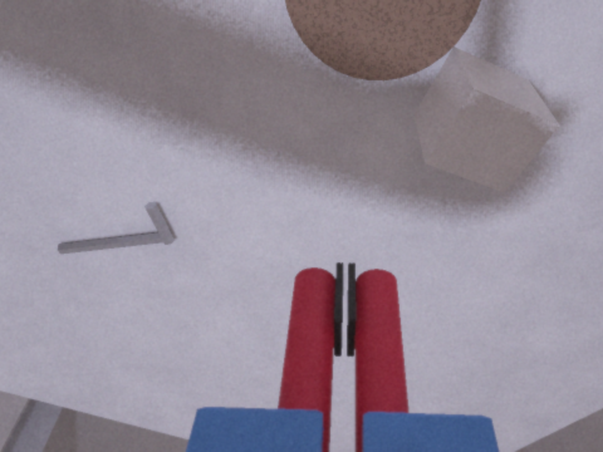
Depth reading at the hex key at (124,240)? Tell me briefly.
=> Seen from the camera, the hex key at (124,240) lies at a depth of 34.2 centimeters.
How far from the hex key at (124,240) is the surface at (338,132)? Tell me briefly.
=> Between the surface at (338,132) and the hex key at (124,240), the distance is 17.1 centimeters.
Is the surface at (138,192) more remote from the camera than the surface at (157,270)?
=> No.
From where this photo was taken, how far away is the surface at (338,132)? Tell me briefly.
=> In camera coordinates, the surface at (338,132) has a depth of 28.1 centimeters.
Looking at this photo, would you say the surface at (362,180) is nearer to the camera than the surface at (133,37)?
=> No.
